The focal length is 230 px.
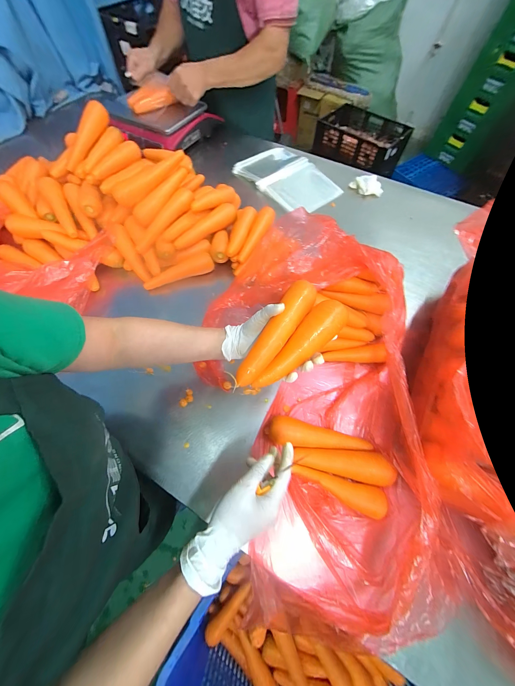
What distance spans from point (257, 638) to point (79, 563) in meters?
0.647

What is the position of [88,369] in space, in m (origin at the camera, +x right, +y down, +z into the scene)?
(-0.236, 0.037, 0.325)

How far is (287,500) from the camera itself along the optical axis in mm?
392

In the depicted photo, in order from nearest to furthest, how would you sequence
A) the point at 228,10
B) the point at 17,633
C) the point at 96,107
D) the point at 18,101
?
1. the point at 17,633
2. the point at 96,107
3. the point at 228,10
4. the point at 18,101

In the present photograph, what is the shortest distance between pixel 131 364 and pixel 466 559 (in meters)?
0.532

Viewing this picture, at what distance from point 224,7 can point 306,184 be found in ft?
1.805

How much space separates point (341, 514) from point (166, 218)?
72.6 cm

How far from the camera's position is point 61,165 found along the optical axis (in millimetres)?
607

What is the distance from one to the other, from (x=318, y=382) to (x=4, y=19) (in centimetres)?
156.9

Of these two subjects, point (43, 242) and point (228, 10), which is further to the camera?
point (228, 10)

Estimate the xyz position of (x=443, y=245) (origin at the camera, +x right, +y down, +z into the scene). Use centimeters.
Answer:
(53.4, -28.0, 66.8)

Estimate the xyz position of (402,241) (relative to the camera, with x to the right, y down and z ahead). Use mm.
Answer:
(445, -311, 715)

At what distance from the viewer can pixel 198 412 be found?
47.1 centimetres

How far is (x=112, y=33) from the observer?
3.215ft

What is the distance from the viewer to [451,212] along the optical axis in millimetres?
684

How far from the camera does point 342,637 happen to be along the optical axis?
0.329 metres

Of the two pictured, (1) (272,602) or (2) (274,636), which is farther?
(2) (274,636)

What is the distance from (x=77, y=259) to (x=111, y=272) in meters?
0.079

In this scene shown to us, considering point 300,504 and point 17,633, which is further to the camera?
point 300,504

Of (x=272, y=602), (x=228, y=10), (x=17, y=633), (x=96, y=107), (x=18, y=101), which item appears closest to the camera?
(x=17, y=633)

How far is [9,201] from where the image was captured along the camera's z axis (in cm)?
58.8

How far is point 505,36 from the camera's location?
1412mm

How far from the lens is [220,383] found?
0.492 m
